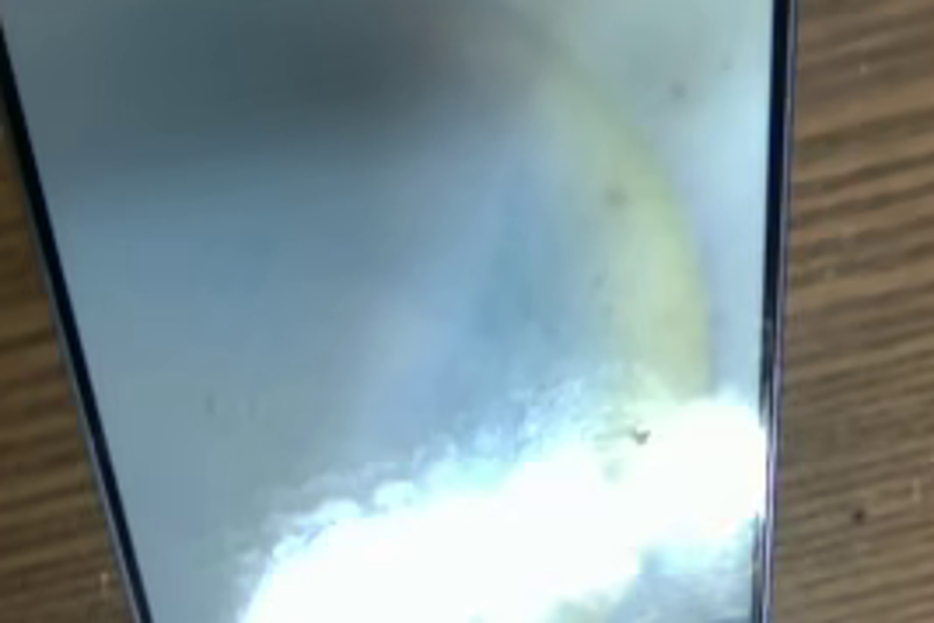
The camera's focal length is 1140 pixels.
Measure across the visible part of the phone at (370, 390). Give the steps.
Real size ≈ 7.6 cm
Edge pixels: (78, 390), (774, 390)
Apparent size = 774 − 78 = 696 px
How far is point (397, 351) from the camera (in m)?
0.12
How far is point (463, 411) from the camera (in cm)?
12.3
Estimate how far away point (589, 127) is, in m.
0.11
